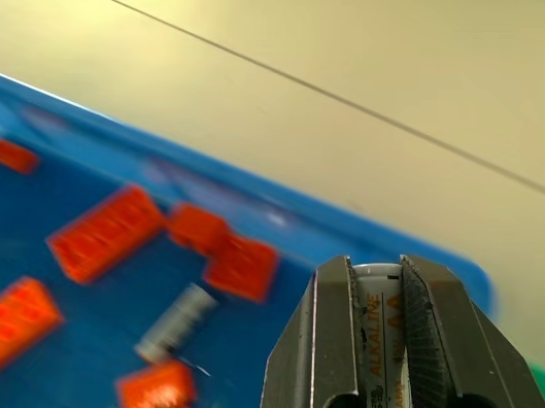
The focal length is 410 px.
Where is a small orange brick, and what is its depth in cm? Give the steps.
Position in the image: (162, 387)
Opposite edges: (120, 402), (192, 380)
Size in pixels = √((192 - 120)² + (402 - 380)²) = 75 px
Real size ≈ 3.7 cm
Depth = focal length · real size / size in pixels = 410 · 3.7 / 75 = 20.2 cm
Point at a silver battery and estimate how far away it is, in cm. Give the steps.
Position in the image: (169, 333)
Opposite edges: (145, 359), (205, 291)
Size in pixels = √((205 - 145)² + (359 - 291)²) = 91 px
Real size ≈ 4.6 cm
Depth = focal length · real size / size in pixels = 410 · 4.6 / 91 = 20.7 cm
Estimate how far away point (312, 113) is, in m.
0.288
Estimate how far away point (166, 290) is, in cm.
22.7
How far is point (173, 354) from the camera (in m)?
0.211
